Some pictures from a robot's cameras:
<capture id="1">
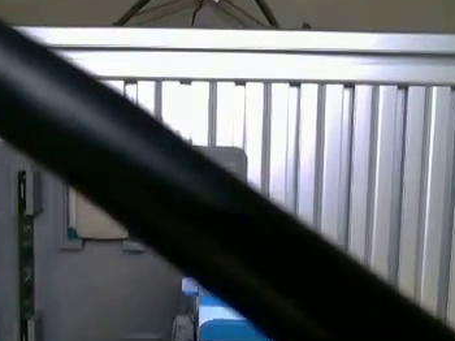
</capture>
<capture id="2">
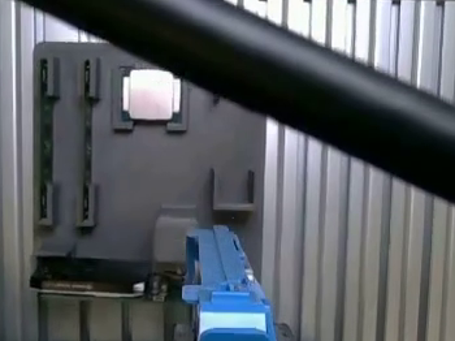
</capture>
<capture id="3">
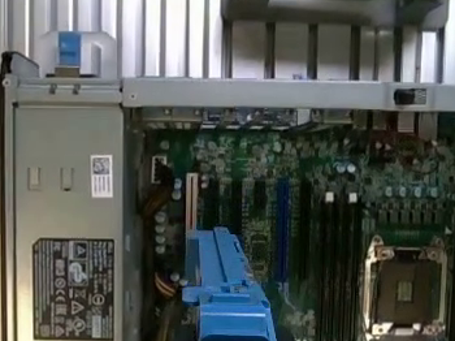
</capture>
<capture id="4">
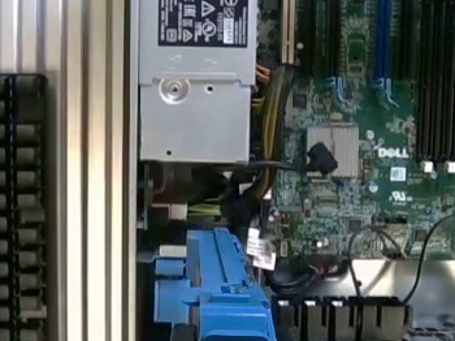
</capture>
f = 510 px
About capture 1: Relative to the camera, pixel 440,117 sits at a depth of 0.40 metres.
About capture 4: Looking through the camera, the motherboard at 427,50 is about 0.45 metres away.
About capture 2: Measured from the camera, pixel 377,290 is 0.49 metres away.
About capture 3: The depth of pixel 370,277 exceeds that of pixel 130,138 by 0.13 metres.
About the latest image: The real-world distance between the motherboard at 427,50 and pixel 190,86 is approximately 0.25 metres.
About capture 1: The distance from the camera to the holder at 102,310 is 0.37 metres.
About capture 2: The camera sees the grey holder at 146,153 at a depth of 0.46 metres.
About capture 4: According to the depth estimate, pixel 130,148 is 0.29 metres from the camera.
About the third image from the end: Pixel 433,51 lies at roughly 0.49 metres from the camera.
